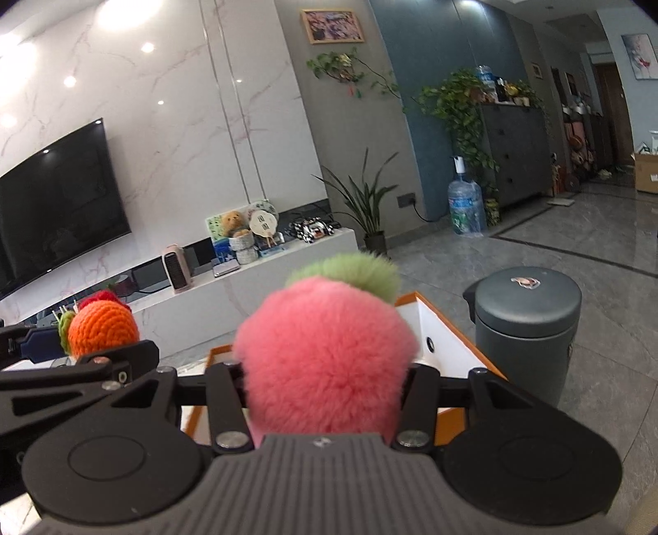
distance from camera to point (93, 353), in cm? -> 10.2 centimeters or so.
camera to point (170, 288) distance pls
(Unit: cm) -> It's about 159.6 centimeters away.
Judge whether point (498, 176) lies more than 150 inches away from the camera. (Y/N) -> N
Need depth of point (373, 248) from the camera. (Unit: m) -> I'd estimate 1.882 meters.
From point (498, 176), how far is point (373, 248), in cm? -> roughly 126.0 centimeters
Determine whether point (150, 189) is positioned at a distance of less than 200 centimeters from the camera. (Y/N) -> Y
